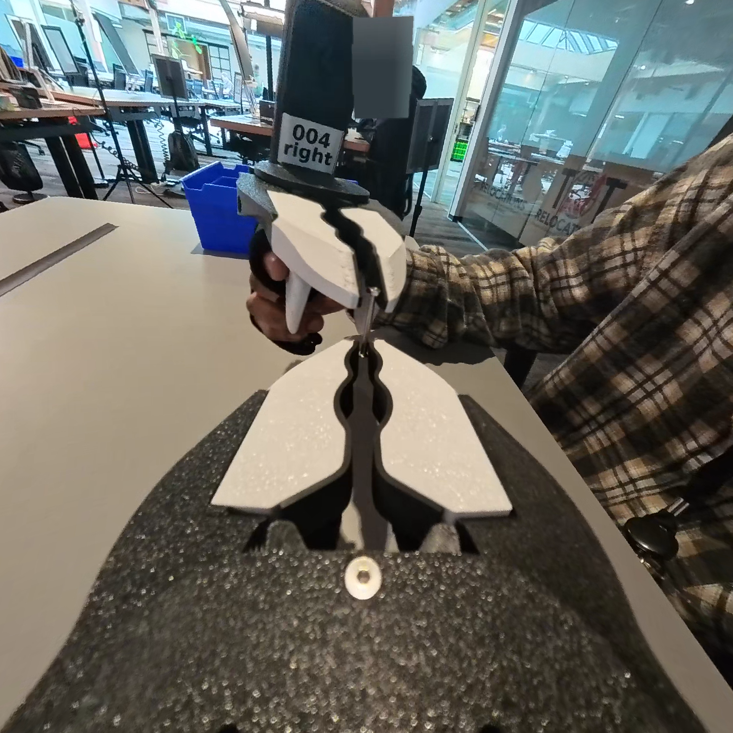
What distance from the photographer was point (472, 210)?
12.461 feet

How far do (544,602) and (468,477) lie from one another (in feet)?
0.084

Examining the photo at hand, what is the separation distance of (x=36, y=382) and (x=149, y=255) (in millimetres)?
288

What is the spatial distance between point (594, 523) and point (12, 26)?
4121 mm

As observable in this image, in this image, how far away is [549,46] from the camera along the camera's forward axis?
2.554 m

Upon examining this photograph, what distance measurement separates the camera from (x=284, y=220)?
0.435 feet

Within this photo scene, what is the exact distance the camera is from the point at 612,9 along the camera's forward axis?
203.4 centimetres

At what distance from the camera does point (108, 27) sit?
9.810 feet

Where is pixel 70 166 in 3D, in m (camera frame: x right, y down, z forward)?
(-2.273, -1.535, 2.362)

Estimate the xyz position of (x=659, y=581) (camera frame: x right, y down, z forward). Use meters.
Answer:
(0.226, 0.166, 0.237)

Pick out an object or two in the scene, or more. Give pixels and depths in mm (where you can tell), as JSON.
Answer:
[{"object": "blue bin", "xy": [214, 214], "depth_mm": 483}, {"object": "grey table", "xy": [119, 317], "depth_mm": 347}, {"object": "tiny nut", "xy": [363, 353]}]

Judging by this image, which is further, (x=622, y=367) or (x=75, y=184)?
(x=75, y=184)

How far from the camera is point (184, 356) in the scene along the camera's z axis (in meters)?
0.313

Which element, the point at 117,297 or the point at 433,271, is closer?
the point at 433,271

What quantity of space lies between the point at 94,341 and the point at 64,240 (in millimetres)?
306

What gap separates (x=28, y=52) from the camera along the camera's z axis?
6.058 feet

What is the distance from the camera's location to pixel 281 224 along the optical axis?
0.434 ft

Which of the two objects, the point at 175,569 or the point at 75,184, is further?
the point at 75,184
